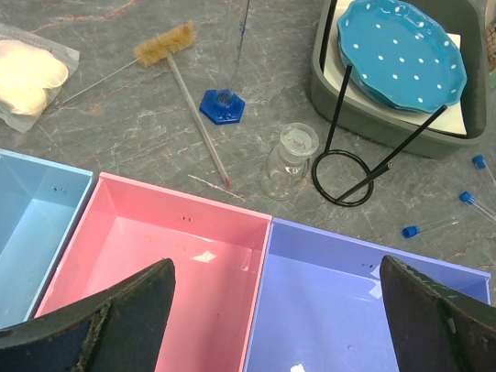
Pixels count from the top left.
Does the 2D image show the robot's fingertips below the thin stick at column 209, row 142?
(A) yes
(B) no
A
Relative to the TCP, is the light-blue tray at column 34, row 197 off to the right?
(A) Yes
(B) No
B
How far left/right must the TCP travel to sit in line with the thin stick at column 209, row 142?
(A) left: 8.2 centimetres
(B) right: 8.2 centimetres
A
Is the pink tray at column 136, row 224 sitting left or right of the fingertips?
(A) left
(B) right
A
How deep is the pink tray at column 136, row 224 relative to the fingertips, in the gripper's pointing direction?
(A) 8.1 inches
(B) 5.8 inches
B
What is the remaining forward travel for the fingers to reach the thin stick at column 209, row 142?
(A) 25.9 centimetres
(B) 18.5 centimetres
A
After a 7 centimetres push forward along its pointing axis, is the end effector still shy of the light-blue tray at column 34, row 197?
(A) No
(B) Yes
B
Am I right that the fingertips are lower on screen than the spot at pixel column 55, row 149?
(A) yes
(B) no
A
